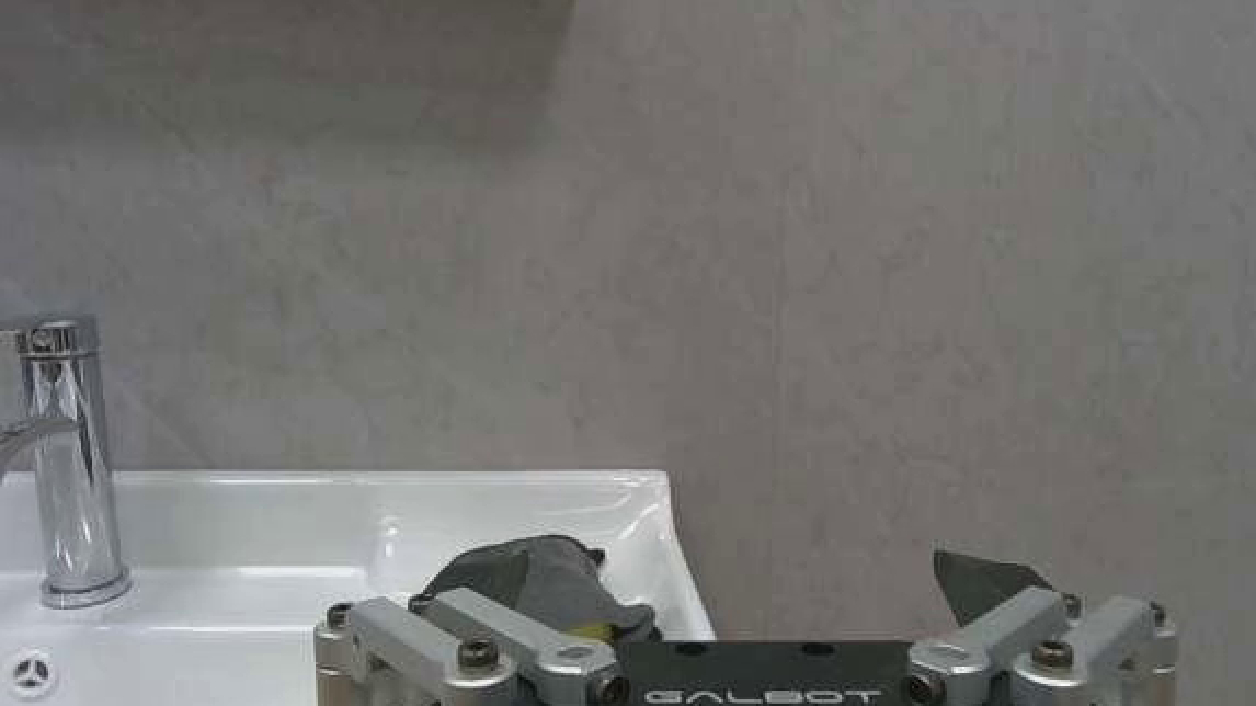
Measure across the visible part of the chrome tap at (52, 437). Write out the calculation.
Physical span ≈ 19.3 cm
Opposite edges: (37, 319), (75, 606)
Span in the image = √((75 - 37)² + (606 - 319)²) = 290 px
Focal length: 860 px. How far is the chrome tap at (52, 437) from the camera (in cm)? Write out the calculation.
Depth = focal length × physical span / span in the image = 860 × 19.3 / 290 = 57.2 cm
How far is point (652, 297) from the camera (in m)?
0.680
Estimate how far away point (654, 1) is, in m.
0.650
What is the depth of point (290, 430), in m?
0.655
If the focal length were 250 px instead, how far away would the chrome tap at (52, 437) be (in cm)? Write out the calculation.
Depth = focal length × physical span / span in the image = 250 × 19.3 / 290 = 16.6 cm
